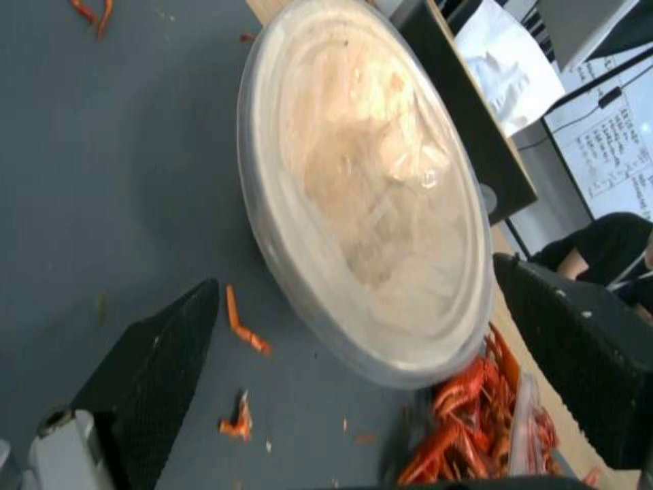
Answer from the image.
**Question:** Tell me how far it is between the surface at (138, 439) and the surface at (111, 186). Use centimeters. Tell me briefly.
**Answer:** Somewhere around 9.7 cm.

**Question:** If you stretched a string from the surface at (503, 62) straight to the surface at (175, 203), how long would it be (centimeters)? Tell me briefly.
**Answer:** Approximately 39.6 cm.

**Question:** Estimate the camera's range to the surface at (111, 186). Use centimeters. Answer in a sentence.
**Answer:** It's 13.9 cm away.

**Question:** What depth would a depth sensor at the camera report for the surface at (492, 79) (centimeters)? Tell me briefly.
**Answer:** About 39.4 cm from the camera.

